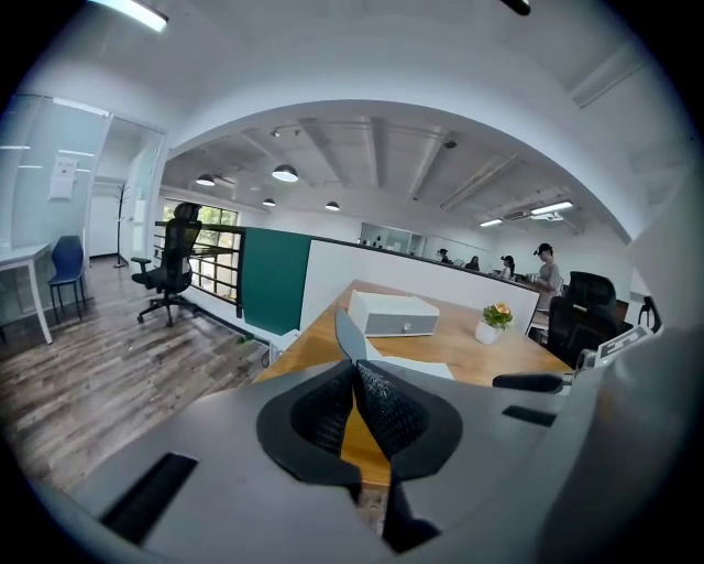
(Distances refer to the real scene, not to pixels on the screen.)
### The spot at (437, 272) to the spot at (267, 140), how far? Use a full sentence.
The real-world distance between the spot at (437, 272) and the spot at (267, 140) is approximately 4.60 meters.

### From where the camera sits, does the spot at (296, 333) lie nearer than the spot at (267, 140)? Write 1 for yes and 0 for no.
1

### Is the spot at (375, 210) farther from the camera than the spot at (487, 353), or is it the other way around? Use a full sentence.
Ranking the spot at (375, 210) and the spot at (487, 353) by depth, the farther comes out as the spot at (375, 210).

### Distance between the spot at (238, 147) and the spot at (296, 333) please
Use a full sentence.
The estimated distance from the spot at (296, 333) to the spot at (238, 147) is 4.81 meters.

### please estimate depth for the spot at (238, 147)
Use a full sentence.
Looking through the camera, the spot at (238, 147) is about 3.02 meters away.

